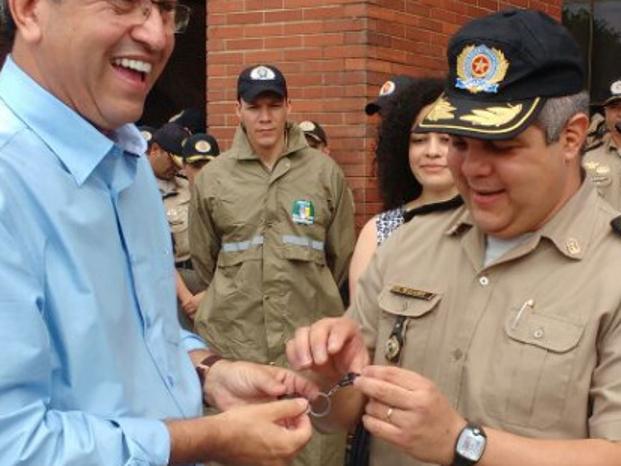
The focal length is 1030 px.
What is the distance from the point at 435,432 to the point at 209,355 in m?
0.85

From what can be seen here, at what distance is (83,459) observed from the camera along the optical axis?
1.62m

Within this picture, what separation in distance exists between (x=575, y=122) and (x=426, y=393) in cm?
62

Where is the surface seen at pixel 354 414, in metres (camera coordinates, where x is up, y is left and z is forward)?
(-0.37, -0.09, 2.10)

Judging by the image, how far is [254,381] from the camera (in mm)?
2096

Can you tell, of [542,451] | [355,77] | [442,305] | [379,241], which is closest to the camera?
[542,451]

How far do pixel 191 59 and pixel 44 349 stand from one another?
1655 cm

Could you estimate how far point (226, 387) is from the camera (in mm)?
2190

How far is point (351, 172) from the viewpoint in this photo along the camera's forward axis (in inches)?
250

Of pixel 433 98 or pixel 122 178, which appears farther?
pixel 433 98

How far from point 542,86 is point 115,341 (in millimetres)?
883

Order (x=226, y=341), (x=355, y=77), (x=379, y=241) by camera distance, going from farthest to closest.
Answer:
(x=355, y=77) → (x=226, y=341) → (x=379, y=241)

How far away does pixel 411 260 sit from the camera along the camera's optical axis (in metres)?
2.14

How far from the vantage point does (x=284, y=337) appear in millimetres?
4778

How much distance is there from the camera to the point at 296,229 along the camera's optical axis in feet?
15.8

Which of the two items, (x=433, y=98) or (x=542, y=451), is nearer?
(x=542, y=451)

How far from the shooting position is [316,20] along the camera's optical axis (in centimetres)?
640

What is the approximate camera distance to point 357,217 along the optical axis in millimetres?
6377

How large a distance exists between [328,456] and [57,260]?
9.73 ft

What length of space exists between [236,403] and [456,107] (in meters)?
0.78

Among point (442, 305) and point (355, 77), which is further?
point (355, 77)

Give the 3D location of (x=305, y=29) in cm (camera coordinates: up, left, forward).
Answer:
(126, 2, 644)

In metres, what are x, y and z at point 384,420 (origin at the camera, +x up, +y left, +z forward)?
(-0.31, -0.12, 1.69)
